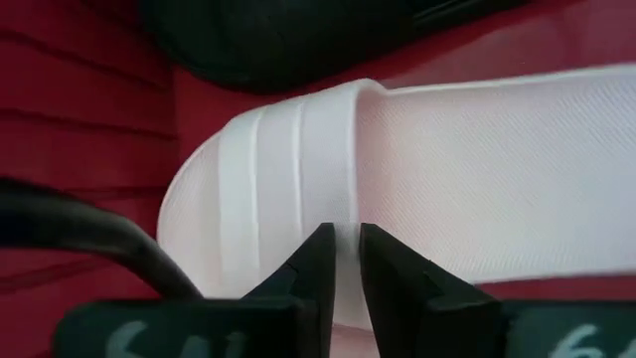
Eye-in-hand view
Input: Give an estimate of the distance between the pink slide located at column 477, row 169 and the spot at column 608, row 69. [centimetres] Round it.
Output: approximately 6 centimetres
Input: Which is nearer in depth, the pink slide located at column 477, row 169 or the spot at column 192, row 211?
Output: the pink slide located at column 477, row 169
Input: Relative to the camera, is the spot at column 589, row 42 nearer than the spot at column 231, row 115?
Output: yes
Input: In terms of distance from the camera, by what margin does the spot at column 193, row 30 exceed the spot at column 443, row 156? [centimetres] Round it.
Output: approximately 3 centimetres
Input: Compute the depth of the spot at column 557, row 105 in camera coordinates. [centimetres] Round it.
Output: approximately 13 centimetres
